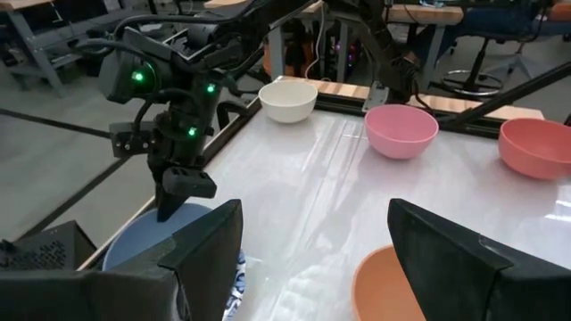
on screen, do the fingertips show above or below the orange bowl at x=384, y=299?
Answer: above
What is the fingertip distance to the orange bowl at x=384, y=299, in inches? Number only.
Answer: 13.7
